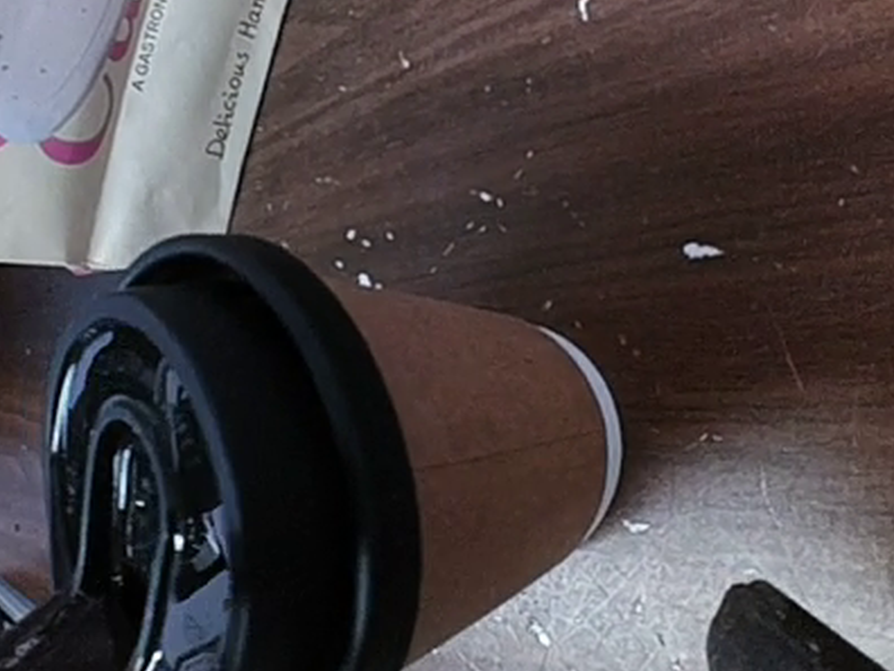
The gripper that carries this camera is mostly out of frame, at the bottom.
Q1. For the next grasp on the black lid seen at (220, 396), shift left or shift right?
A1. left

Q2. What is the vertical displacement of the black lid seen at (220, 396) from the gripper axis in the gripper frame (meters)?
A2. up: 0.033

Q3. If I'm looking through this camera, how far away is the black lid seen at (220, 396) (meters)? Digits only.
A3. 0.089

